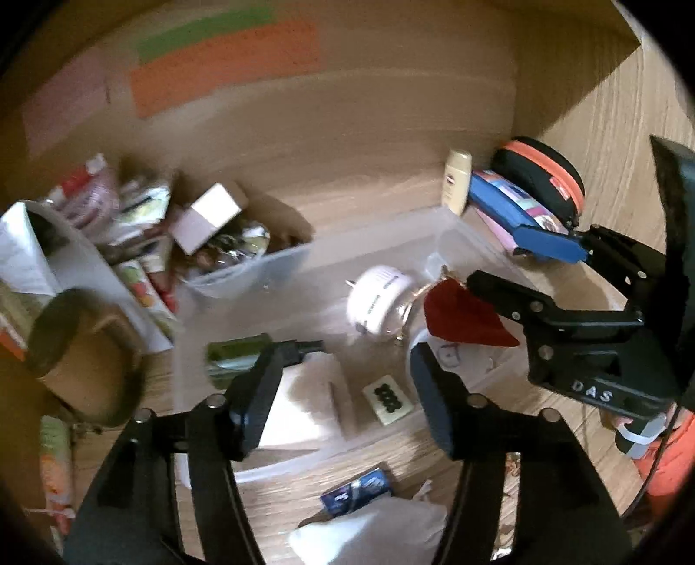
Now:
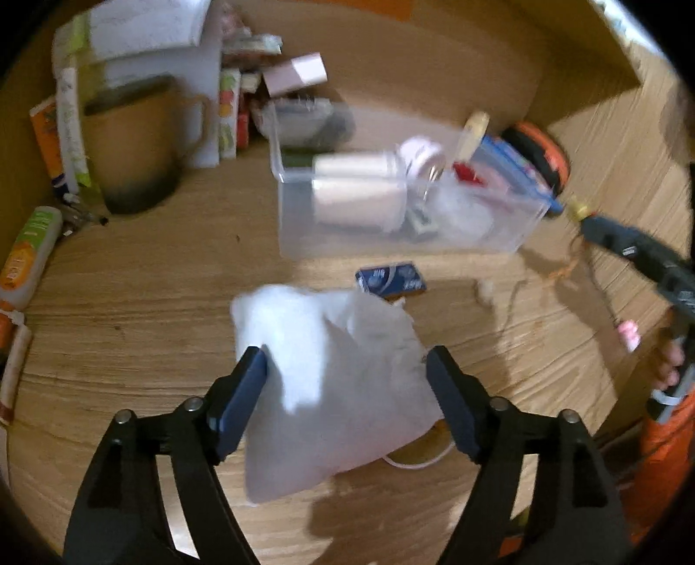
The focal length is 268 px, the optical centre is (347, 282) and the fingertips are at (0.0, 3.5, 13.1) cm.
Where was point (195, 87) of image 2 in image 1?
[103, 291]
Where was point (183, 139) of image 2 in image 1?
[126, 342]
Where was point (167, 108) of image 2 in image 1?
[91, 338]
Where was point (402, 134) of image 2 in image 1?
[357, 254]
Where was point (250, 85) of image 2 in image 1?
[156, 265]
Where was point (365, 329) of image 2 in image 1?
out of view
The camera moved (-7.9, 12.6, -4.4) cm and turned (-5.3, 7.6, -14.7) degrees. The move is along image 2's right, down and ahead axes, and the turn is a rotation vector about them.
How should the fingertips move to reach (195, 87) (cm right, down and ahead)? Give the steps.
In image 1: (103, 291)
Lens distortion: too large to triangulate
Depth ≈ 17.2 cm
Right of the camera ≈ -14.5 cm
Down from the camera ≈ -18.5 cm
Offset = (right, down, depth) - fingertips = (-14.5, -18.5, 17.2) - (0.0, 3.5, 13.1) = (-14.5, -22.0, 4.1) cm
Between the fingers? no
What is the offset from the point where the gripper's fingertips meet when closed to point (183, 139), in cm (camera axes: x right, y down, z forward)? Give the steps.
In image 1: (126, 342)
Lens distortion: too large to triangulate
Depth ≈ 20.3 cm
Right of the camera ≈ -16.4 cm
Down from the camera ≈ -14.2 cm
Offset = (right, down, depth) - fingertips = (-16.4, -14.2, 20.3) - (0.0, 3.5, 13.1) = (-16.4, -17.7, 7.2) cm
Between the fingers? no
